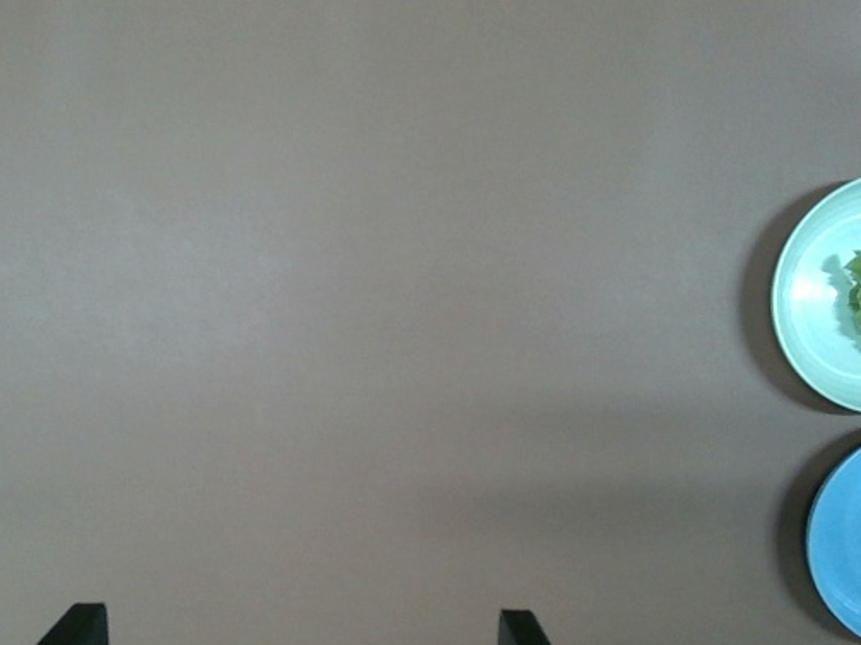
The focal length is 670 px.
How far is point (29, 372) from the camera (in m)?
0.581
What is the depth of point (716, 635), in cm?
57.1
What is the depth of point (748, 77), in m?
0.543
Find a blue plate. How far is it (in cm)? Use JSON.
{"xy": [848, 524], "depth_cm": 55.5}
